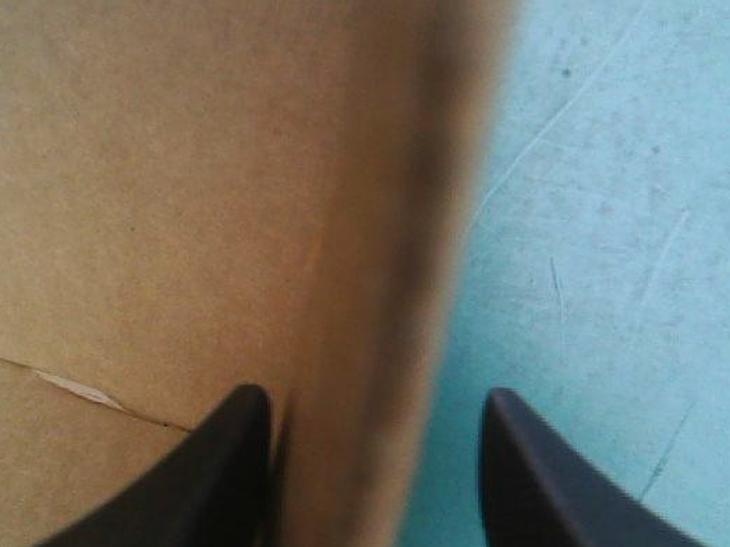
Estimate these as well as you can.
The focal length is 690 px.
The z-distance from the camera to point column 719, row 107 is 181 mm.
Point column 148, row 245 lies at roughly 193 mm from the camera.
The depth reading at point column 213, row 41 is 194 mm.
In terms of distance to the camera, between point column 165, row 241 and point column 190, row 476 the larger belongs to point column 165, row 241.
